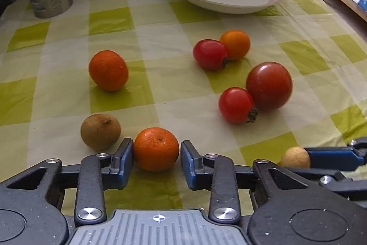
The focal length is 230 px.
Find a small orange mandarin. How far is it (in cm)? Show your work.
Location: (156, 148)
Edge pixels: (156, 127), (156, 172)
Apparent size = 172 − 127 = 45 px
Real size ≈ 2.9 cm
Distance from the camera = focal length × real size / apparent size = 230 × 2.9 / 45 = 14.8 cm
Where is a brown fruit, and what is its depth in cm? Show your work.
Location: (100, 131)
Edge pixels: (90, 115), (111, 147)
Apparent size = √((111 − 90)² + (147 − 115)²) = 38 px
Real size ≈ 2.7 cm
Distance from the camera = focal length × real size / apparent size = 230 × 2.7 / 38 = 16.3 cm
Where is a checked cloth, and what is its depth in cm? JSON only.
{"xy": [110, 23], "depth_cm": 27.3}
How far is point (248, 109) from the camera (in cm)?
17.3
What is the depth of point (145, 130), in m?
0.144
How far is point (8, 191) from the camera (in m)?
0.063
